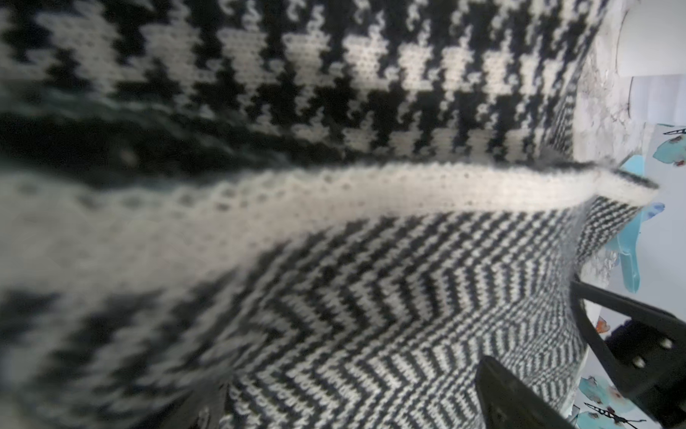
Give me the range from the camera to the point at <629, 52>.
Relative to the camera, the point at <629, 52> sits at a depth of 29.2 centimeters.
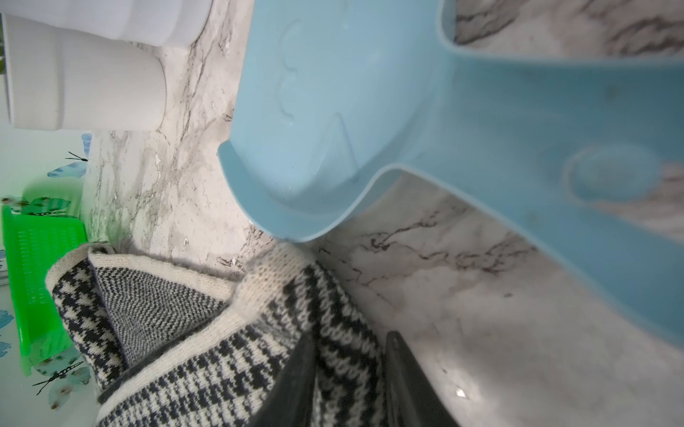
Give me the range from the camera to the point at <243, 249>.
Relative to the camera, the point at <243, 249> sits at a depth of 17.2 centimeters.
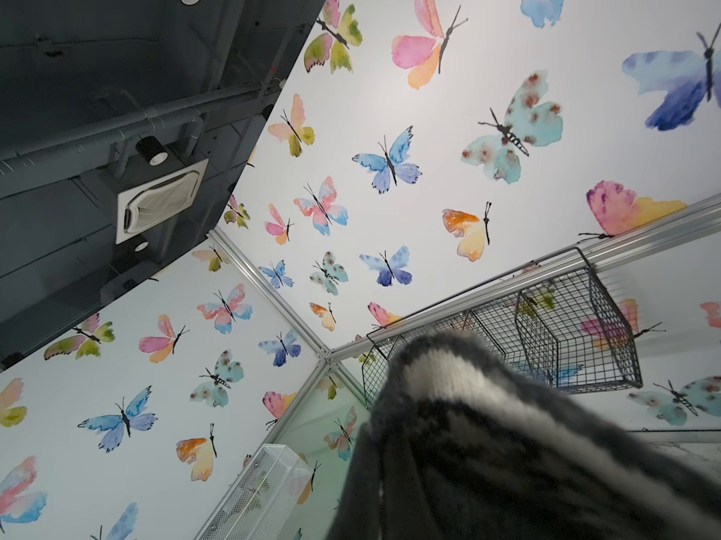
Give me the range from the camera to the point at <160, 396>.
Relative to the camera, the point at <160, 396> sits at a depth of 79.7 centimeters.
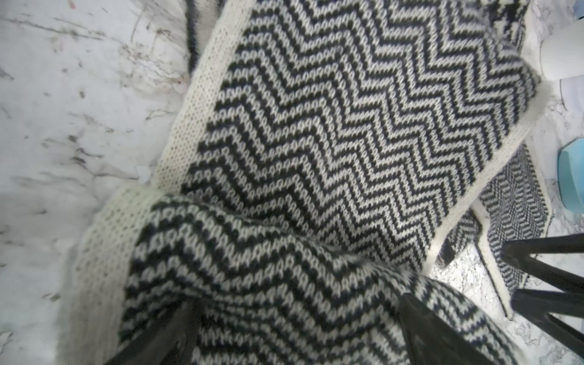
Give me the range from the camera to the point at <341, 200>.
Relative to the camera, the point at <341, 200> sits at a depth of 13.9 centimeters.
